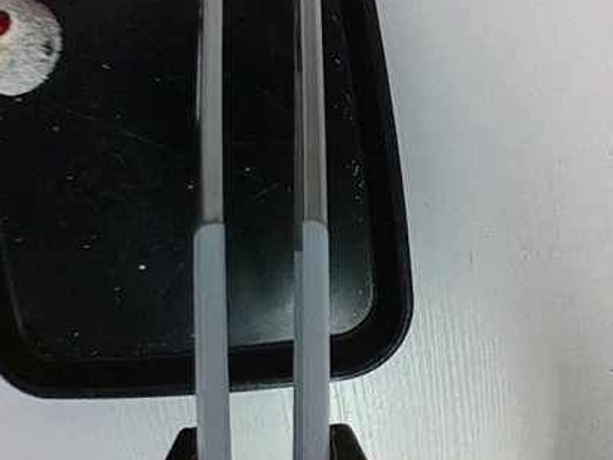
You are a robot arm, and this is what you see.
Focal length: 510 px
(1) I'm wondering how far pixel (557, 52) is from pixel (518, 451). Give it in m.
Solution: 0.244 meters
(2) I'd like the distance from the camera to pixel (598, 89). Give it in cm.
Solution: 25.9 centimeters
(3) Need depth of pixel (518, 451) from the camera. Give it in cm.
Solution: 29.0 centimeters
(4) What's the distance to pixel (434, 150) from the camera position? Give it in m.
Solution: 0.262 meters
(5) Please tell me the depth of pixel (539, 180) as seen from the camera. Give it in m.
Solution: 0.266 meters
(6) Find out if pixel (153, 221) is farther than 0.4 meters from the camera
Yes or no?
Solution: no
